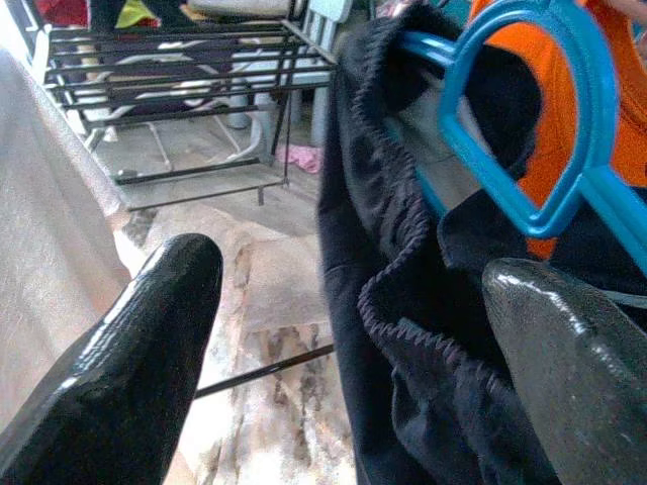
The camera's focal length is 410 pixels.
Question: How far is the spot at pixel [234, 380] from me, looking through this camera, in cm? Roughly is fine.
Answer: 81 cm

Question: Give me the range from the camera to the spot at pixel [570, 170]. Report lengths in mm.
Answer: 127 mm

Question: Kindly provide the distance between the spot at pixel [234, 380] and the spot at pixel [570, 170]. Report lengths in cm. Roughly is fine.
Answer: 79 cm

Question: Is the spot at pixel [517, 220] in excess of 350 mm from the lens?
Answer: no

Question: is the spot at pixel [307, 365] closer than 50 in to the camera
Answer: yes

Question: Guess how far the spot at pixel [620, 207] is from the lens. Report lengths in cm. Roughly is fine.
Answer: 12 cm

